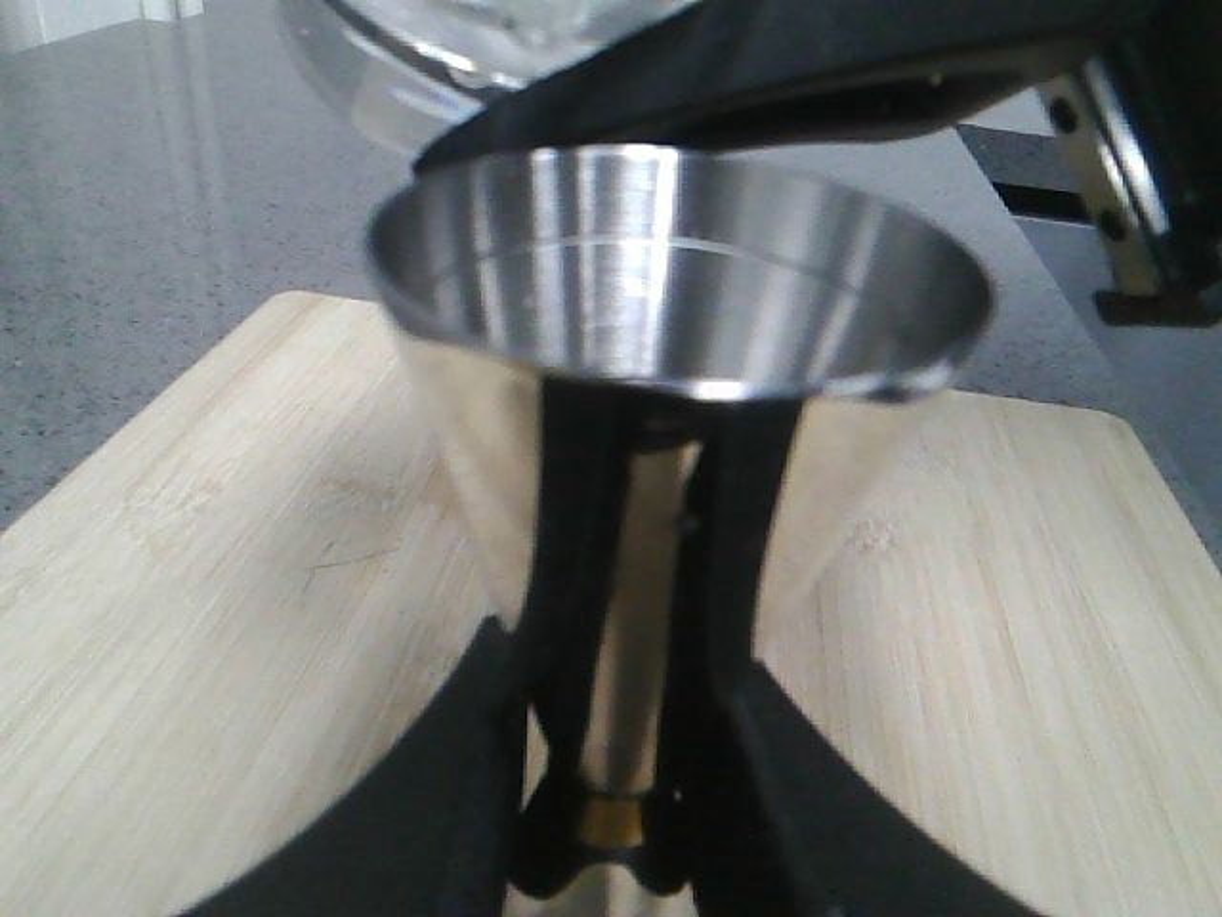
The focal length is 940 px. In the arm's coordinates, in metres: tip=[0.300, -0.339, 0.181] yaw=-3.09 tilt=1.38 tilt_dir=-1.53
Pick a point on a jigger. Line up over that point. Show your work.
Jigger: pixel (676, 352)
Where the gripper would land: (608, 688)
Error right in the picture: about 0.004 m
Error up in the picture: about -0.004 m
Picture right, in the arm's axes = (cos(yaw), sin(yaw)) = (cos(-3.09), sin(-3.09)) = (-0.999, -0.052)
Picture up, in the arm's axes = (-sin(yaw), cos(yaw)) = (0.052, -0.999)
Move = error right * picture right + error up * picture up = 0.004 * (-0.999, -0.052) + (-0.004) * (0.052, -0.999) = (-0.004, 0.004) m
New position = tip + move = (0.300, -0.339) + (-0.004, 0.004) = (0.296, -0.335) m
Length of the move = sqrt((-0.004)^2 + 0.004^2) = 0.006 m
Lined up to begin with (within 0.02 m)? 0.006 < 0.02, so yes
